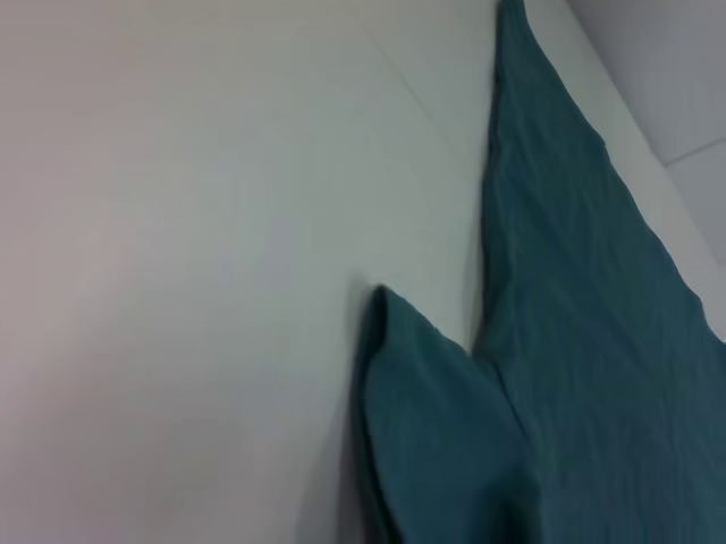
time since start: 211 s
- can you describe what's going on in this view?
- a dark teal piece of fabric lies on a smooth, pale surface, with part of it sticking out toward the middle near the bottom. the left side of the surface is empty, and there's a greyish area past its edge in the top right corner.
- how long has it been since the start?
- 211 s
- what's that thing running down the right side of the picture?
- a piece of fabric
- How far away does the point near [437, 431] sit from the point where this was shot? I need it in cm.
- Roughly 25.7 cm from the viewpoint.
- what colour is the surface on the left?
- off-white, a bit pinkish
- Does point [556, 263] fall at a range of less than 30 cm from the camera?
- No
